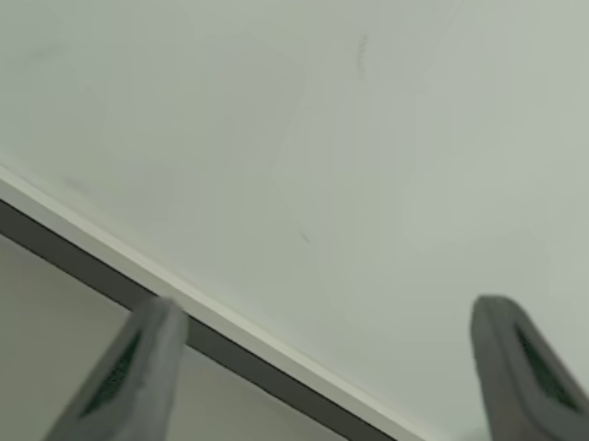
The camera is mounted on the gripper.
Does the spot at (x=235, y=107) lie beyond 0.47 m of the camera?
yep
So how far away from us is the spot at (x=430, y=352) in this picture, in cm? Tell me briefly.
The camera is separated from the spot at (x=430, y=352) by 73.9 cm.
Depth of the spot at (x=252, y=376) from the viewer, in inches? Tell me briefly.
Seen from the camera, the spot at (x=252, y=376) lies at a depth of 30.9 in.
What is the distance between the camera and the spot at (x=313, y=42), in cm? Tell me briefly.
The spot at (x=313, y=42) sits 57.0 cm from the camera.
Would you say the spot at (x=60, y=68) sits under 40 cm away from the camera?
nope
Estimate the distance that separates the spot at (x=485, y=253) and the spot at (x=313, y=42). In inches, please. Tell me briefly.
Straight-line distance, the spot at (x=485, y=253) to the spot at (x=313, y=42): 10.1 in.
